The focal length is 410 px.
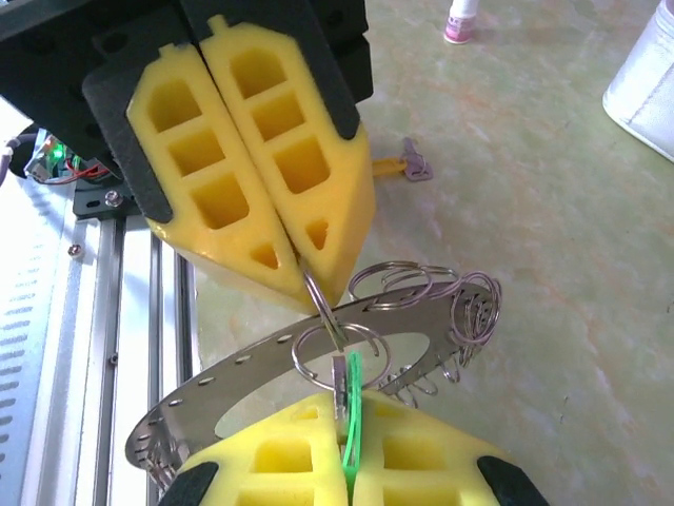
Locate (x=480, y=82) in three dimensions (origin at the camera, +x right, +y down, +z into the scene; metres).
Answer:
(0.147, -0.179, 0.426)

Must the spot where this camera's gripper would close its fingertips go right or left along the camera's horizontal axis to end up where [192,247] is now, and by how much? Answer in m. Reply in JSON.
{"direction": "left", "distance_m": 0.033}

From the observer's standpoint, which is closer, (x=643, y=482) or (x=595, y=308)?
(x=643, y=482)

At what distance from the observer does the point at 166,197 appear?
87 millimetres

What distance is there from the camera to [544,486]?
23.4 cm

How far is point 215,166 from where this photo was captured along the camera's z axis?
0.087m

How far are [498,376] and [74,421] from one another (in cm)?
27.1

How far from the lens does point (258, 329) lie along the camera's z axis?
0.284 meters

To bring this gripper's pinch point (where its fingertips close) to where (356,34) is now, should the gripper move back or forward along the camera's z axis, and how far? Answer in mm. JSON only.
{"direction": "forward", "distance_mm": 42}

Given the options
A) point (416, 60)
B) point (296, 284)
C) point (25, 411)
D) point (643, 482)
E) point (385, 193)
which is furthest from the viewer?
point (416, 60)

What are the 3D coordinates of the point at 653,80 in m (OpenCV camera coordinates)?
(0.268, -0.148, 0.347)

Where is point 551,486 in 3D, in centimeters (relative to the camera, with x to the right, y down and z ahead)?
(12.2, 13.4, 23.4)

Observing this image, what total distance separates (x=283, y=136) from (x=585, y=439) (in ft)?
0.869

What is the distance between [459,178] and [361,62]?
235mm

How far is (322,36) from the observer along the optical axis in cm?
9.1

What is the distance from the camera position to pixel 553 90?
419mm

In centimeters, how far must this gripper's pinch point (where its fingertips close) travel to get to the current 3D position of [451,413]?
18.7

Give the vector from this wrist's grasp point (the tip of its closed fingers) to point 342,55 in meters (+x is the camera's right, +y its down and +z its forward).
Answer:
(-0.001, -0.104, 0.045)

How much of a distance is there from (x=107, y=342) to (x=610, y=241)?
0.384 meters

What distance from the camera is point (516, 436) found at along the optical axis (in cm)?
24.8

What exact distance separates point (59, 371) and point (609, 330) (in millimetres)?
375

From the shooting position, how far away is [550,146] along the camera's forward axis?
0.377 meters

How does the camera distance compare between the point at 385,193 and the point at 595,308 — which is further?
the point at 385,193

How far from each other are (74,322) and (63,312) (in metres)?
0.012

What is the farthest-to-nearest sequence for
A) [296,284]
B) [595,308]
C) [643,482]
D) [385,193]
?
1. [385,193]
2. [595,308]
3. [643,482]
4. [296,284]

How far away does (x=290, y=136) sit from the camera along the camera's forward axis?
8.8 centimetres
